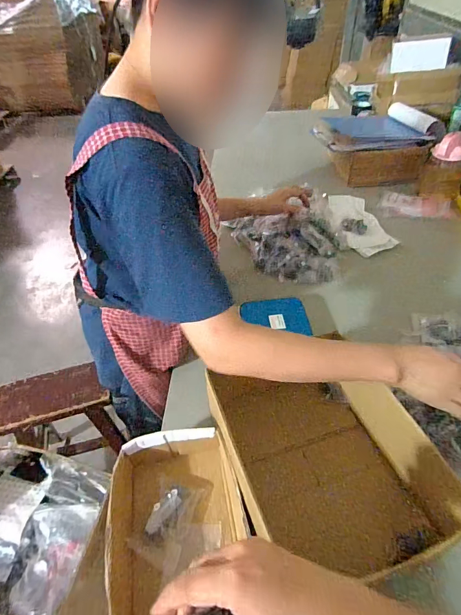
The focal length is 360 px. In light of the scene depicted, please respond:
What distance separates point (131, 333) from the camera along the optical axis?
691 mm

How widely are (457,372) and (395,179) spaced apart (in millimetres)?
873

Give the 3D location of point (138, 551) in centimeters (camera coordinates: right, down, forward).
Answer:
(-13.0, 33.8, 52.5)

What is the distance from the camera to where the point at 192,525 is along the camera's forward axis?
1.800 feet

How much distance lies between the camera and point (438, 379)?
0.517 meters

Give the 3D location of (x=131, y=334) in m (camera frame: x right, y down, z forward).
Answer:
(-0.191, 0.048, 0.692)

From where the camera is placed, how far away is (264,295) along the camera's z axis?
943 millimetres

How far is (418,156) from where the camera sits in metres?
1.160

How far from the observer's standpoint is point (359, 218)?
1081 mm

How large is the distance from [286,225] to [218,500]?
0.700m

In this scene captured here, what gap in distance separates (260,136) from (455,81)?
2.589 ft

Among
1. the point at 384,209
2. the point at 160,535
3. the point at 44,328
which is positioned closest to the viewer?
the point at 160,535

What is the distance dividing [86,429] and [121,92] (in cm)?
142.3

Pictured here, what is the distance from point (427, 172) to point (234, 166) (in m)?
0.811

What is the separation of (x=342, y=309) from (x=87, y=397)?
2.540ft

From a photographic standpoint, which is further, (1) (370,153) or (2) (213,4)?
(1) (370,153)

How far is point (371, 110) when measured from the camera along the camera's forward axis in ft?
5.775

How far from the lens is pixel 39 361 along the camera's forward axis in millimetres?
1806

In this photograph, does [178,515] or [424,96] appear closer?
[178,515]

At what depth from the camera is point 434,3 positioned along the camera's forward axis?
1.622 metres

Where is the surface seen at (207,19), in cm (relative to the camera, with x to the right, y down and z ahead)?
(-3.2, -38.8, 45.9)

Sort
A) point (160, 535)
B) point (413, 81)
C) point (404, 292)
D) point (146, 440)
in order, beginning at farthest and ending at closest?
1. point (413, 81)
2. point (404, 292)
3. point (146, 440)
4. point (160, 535)

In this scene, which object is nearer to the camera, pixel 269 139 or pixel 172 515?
pixel 172 515
